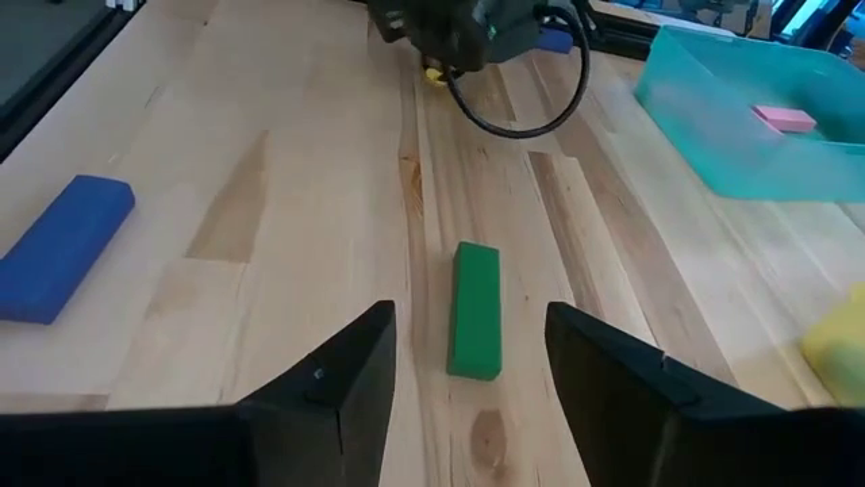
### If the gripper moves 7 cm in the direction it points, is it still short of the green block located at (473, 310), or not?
yes

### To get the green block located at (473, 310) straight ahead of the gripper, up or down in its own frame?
down

